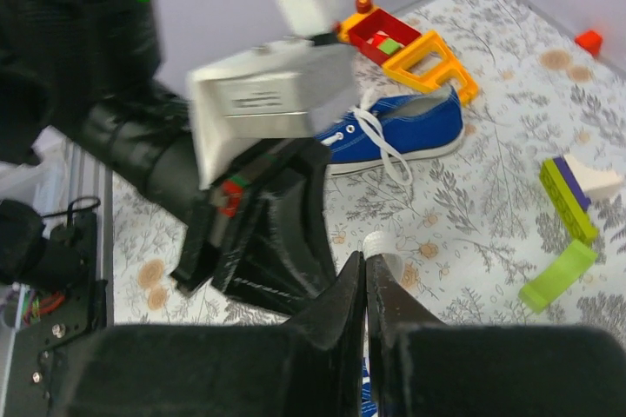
The green block seen at (550, 284) doesn't move. Which way, right or left, does the shoe seen at (404, 128) need to travel in the image to reach it?
Options: left | right
right
In image coordinates, is the toy seen at (363, 28) located right or left of the green block seen at (550, 284)?
Options: right | left
left
To end up at the toy seen at (363, 28), does the green block seen at (550, 284) have to move farther from the camera or closer to it?
Options: farther | closer
farther
Answer up or down. In the frame, which way is the green block seen at (550, 284) from the toy seen at (363, 28)?
Options: up | down
down
With the shoe seen at (404, 128) as the fixed target, is the green block seen at (550, 284) moved down or up in the image?
Options: up | down
up
